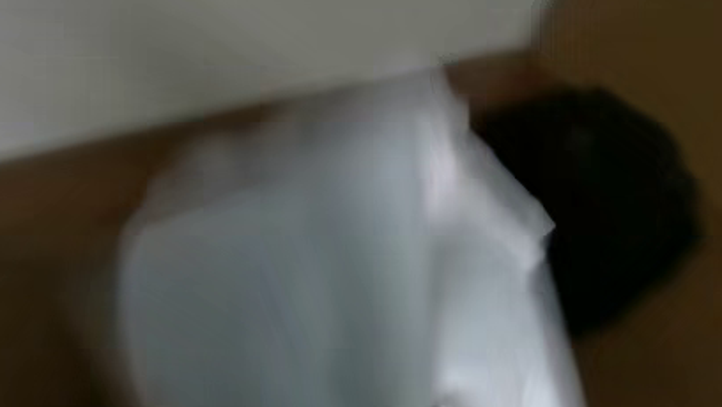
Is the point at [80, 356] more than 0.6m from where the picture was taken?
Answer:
nope
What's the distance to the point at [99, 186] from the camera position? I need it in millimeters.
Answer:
529mm
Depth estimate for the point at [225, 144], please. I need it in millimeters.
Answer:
609mm
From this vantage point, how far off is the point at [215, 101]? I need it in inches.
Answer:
24.9in
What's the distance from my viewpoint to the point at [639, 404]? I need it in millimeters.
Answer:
506mm
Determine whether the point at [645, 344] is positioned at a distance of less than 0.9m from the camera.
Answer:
yep
